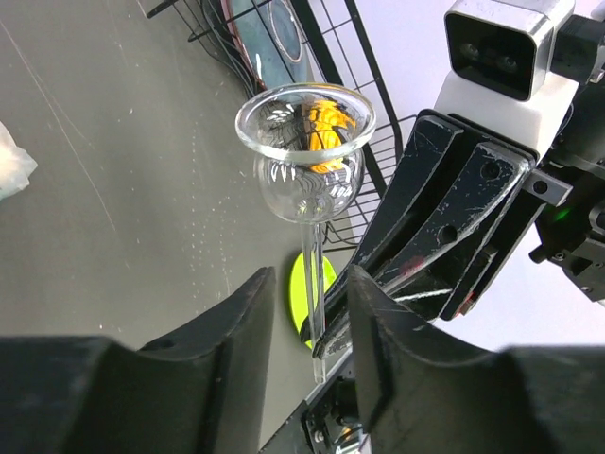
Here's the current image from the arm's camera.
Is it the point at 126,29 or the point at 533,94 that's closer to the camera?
point at 533,94
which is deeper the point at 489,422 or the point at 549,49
point at 549,49
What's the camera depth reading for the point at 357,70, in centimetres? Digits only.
79.0
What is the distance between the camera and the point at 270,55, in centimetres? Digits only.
50.0
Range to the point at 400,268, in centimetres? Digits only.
17.0
